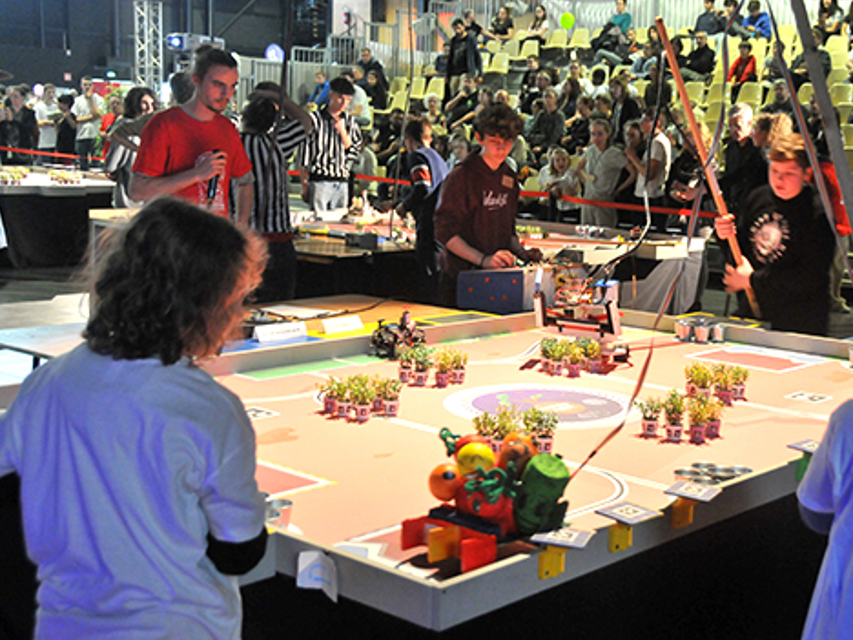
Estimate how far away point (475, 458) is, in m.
1.936
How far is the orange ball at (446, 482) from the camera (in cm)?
192.9
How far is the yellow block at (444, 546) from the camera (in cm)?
180.0
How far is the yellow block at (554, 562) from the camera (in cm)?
181.9
